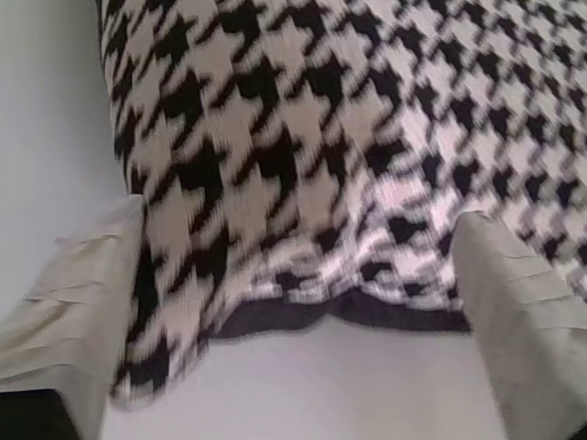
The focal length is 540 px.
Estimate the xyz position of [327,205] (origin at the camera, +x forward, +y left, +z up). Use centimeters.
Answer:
(14.6, -0.8, 0.4)

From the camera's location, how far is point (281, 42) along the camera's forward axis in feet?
0.543

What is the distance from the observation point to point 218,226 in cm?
14.6

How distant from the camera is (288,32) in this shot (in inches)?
6.60

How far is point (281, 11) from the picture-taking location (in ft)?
0.564

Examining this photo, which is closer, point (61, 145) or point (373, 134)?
point (373, 134)

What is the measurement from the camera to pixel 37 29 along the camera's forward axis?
26.3 cm

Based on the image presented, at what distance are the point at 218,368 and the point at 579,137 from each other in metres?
0.178

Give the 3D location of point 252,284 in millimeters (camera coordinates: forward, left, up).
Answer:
(145, 11, -17)

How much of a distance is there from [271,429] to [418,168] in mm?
126

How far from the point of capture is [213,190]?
0.492ft

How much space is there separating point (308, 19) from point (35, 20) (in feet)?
0.543

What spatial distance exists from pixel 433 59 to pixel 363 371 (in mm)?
145

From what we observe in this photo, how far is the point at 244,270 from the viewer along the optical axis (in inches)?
5.59

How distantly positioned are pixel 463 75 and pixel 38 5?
0.208m

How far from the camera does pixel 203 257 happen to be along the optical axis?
14.4 cm

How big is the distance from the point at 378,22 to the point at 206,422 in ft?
0.526

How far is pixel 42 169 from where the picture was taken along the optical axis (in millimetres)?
227

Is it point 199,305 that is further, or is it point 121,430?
point 121,430

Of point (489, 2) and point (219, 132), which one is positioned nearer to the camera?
point (219, 132)

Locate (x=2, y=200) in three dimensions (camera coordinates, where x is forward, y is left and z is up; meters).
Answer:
(0.212, 0.118, 0.008)
